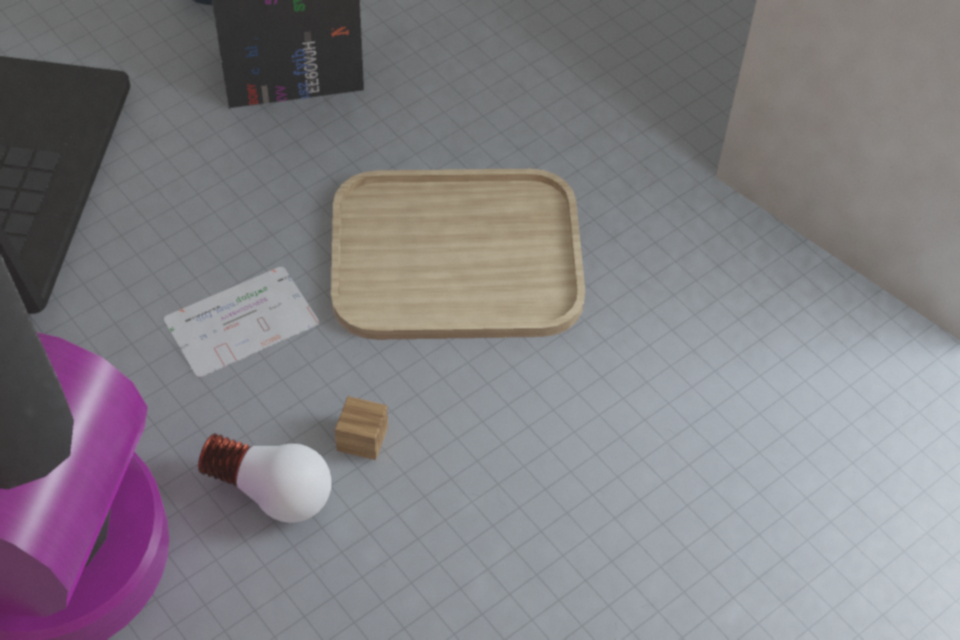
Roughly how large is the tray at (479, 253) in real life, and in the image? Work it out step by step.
Real size ≈ 16.4 cm
Edge pixels: (332, 255), (580, 252)
Size in pixels = √((580 - 332)² + (255 - 252)²) = 248 px
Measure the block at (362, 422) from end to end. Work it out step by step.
Real size ≈ 3.3 cm
Edge pixels: (354, 454), (368, 401)
Size in pixels = √((368 - 354)² + (454 - 401)²) = 55 px
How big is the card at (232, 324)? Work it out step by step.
Real size ≈ 8.5 cm
Edge pixels: (180, 348), (300, 294)
Size in pixels = √((300 - 180)² + (348 - 294)²) = 132 px
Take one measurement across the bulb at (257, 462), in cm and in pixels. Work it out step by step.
Real size ≈ 8.0 cm
Edge pixels: (212, 434), (324, 503)
Size in pixels = √((324 - 212)² + (503 - 434)²) = 132 px
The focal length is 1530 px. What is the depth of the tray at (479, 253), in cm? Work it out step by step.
Distance = focal length · real size / size in pixels = 1530 · 16.4 / 248 = 101.2 cm
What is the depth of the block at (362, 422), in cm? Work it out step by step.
Distance = focal length · real size / size in pixels = 1530 · 3.3 / 55 = 91.8 cm
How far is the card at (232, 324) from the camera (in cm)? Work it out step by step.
Distance = focal length · real size / size in pixels = 1530 · 8.5 / 132 = 98.5 cm
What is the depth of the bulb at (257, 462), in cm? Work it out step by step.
Distance = focal length · real size / size in pixels = 1530 · 8.0 / 132 = 92.7 cm
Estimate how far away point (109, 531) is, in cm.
85.3
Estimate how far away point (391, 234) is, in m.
1.024
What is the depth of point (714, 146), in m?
1.083
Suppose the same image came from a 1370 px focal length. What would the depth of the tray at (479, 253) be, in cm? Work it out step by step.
Distance = focal length · real size / size in pixels = 1370 · 16.4 / 248 = 90.6 cm
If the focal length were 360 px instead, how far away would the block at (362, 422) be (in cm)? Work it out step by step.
Distance = focal length · real size / size in pixels = 360 · 3.3 / 55 = 21.6 cm
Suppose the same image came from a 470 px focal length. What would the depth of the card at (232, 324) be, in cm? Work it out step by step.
Distance = focal length · real size / size in pixels = 470 · 8.5 / 132 = 30.3 cm
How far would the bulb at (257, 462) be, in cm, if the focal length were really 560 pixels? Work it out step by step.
Distance = focal length · real size / size in pixels = 560 · 8.0 / 132 = 33.9 cm
